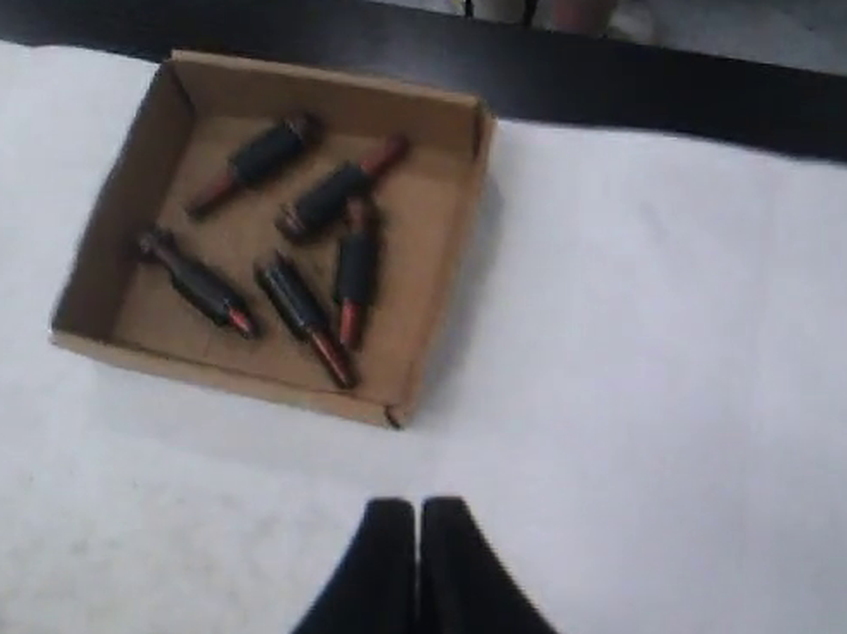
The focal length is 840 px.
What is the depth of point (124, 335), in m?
0.403
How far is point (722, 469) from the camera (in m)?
0.355
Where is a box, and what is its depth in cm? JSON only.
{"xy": [219, 373], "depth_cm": 34.9}
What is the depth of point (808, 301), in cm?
37.7
